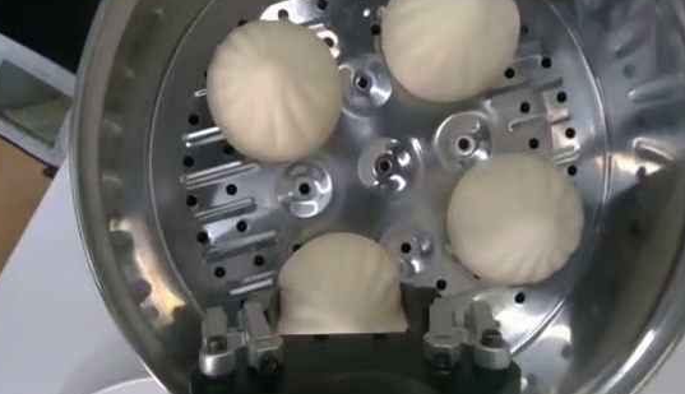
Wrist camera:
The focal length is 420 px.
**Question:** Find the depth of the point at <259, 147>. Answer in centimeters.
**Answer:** 21.7

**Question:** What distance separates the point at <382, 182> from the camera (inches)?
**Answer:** 9.9

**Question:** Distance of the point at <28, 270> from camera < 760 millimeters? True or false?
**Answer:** True.

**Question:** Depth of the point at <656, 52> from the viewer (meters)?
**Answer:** 0.211

